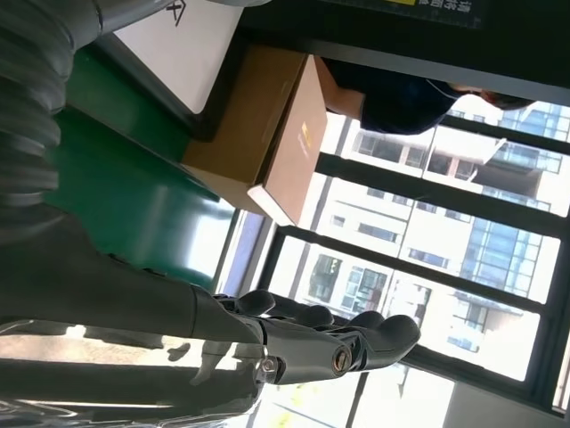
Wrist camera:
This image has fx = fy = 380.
Compute the depth of the point at (462, 371) in camera coordinates. Round it. Reply in plain English. Answer: Its depth is about 205 cm.
What's the length of the vector from the point at (489, 216) to the point at (496, 144)? Round it. Reply in plain English. Answer: About 47 cm.
How far away does the point at (496, 144) sit from the point where this was shot? Round it. Reply in plain English. Answer: The point at (496, 144) sits about 231 cm away.
Estimate the distance that separates the point at (369, 213) and the point at (560, 250). Round it. Reply in plain English. Answer: Somewhere around 112 cm.
Between the point at (445, 133) and the point at (462, 371), what's the distance? Round it. Reply in plain English. Answer: About 145 cm apart.
Estimate the camera's range to the point at (454, 196). Round it. Reply in plain English. Answer: The point at (454, 196) sits about 230 cm away.
Give me the depth of the point at (445, 133). Round it. Reply in plain English. Answer: I'd estimate 242 cm.
